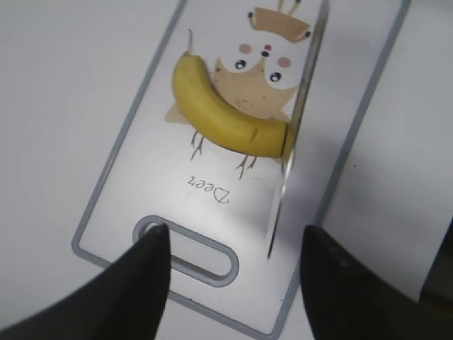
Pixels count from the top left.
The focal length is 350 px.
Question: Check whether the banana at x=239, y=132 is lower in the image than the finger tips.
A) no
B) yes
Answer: A

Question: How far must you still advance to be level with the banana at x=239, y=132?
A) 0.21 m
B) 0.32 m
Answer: A

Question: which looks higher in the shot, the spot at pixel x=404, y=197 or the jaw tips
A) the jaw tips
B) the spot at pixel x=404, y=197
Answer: B

